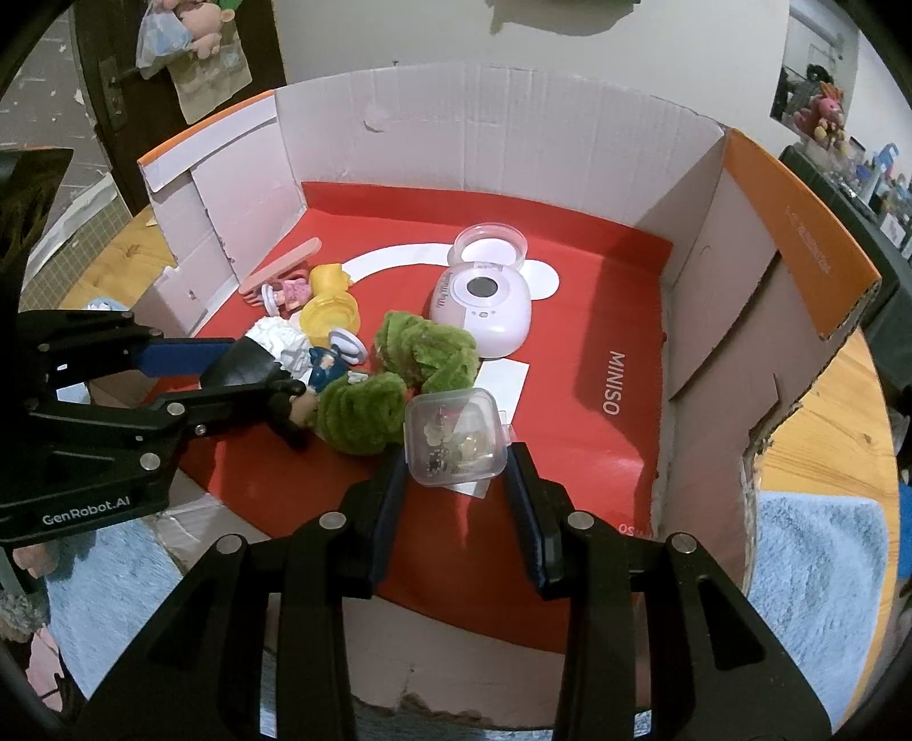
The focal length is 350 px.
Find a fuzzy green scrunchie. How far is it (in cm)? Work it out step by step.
Pixel: (432, 356)
Edge pixels: (374, 340), (477, 371)
Size in the image = √((477 - 374)² + (371 - 340)²) = 108 px
Physical size ≈ 4.2 cm
Distance = focal length · physical size / size in the image = 350 · 4.2 / 108 = 13.6 cm
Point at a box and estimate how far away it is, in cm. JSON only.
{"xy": [460, 129], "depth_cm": 16.6}
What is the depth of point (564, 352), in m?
0.158
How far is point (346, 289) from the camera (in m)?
0.178
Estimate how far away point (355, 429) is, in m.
0.119
